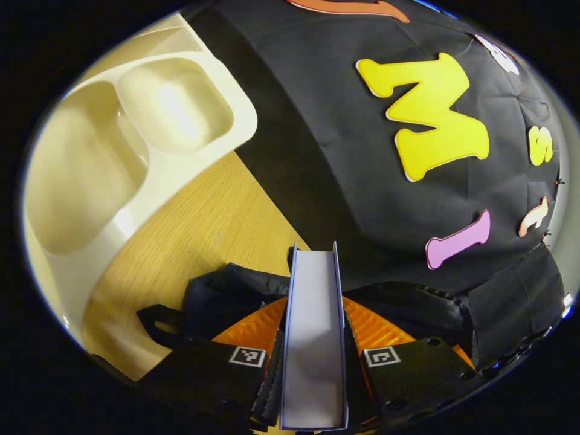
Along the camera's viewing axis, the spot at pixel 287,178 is 18.5 inches out.
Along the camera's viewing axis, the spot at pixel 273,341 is 3.3 inches out.
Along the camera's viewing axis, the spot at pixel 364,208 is 19.1 inches out.
